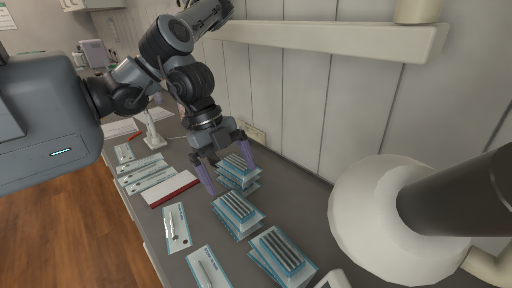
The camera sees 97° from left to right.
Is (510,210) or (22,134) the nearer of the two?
(510,210)

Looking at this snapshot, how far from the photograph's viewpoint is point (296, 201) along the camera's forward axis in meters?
0.814

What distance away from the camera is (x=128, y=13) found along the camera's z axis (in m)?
2.003

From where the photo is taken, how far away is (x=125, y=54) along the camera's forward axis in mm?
2653

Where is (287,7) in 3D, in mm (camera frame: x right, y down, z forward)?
(100, -435, 726)

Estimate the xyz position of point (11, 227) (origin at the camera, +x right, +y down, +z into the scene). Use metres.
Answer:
(-1.947, 0.665, 1.814)

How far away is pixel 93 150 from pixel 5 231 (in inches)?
80.50

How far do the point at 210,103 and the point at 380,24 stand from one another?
373 mm

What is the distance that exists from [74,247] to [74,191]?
2.380 ft

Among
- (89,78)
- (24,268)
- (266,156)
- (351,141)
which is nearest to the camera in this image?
(89,78)

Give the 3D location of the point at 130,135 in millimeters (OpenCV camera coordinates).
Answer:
(-723, -49, 1313)

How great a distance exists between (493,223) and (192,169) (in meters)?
0.953

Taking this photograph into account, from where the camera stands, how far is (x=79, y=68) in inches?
119.28

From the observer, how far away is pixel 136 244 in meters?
1.626

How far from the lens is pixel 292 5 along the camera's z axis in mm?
709

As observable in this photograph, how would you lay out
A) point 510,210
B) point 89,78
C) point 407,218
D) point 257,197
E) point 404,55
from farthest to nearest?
point 257,197
point 89,78
point 404,55
point 407,218
point 510,210

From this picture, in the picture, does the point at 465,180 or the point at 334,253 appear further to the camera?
the point at 334,253

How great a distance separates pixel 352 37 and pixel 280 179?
579 mm

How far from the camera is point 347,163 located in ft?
2.523

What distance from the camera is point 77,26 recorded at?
3401mm

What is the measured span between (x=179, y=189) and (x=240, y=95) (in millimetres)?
524

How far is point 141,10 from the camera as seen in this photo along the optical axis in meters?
1.732

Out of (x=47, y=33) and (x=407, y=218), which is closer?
(x=407, y=218)
